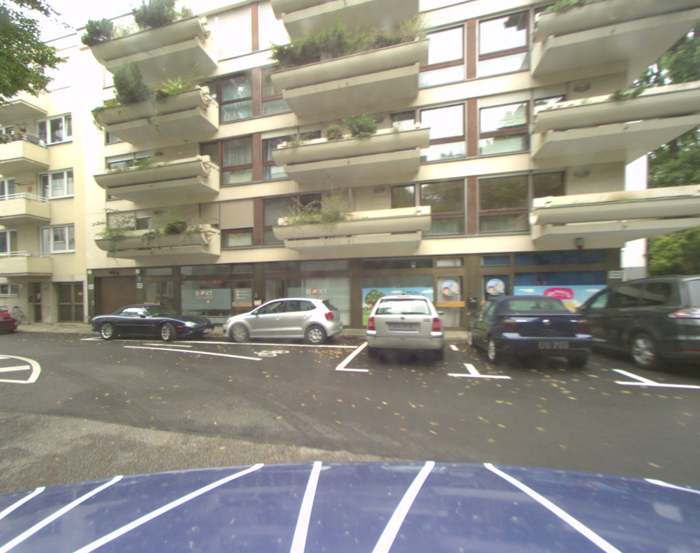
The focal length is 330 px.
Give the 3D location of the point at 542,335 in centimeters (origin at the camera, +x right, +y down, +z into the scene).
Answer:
(347, 109, 640)

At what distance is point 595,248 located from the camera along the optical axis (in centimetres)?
1156

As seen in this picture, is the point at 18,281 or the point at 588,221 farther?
the point at 18,281

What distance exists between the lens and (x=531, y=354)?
631 cm

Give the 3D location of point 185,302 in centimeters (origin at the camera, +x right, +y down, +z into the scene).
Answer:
(-773, 122, 1477)

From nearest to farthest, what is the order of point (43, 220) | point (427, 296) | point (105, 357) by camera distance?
point (105, 357), point (427, 296), point (43, 220)

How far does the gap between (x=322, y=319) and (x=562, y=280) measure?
826 cm

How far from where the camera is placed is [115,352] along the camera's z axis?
8893 mm

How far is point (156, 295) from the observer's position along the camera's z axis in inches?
623

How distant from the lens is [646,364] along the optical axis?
6553 mm

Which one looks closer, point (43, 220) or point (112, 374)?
point (112, 374)

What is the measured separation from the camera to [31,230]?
16432 millimetres

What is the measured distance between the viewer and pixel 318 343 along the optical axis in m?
9.74

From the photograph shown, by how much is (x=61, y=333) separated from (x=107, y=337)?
582 cm

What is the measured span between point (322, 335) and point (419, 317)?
3.45 metres

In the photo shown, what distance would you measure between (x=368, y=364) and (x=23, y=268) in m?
18.4

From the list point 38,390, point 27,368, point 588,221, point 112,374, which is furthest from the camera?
point 588,221

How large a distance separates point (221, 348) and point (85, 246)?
38.3 ft

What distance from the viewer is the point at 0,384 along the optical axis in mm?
5791

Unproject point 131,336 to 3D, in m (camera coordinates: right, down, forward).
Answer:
(-7.57, 2.06, 10.69)

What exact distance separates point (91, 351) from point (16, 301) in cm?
1274

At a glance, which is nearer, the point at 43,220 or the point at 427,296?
the point at 427,296

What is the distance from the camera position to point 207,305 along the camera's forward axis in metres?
14.3
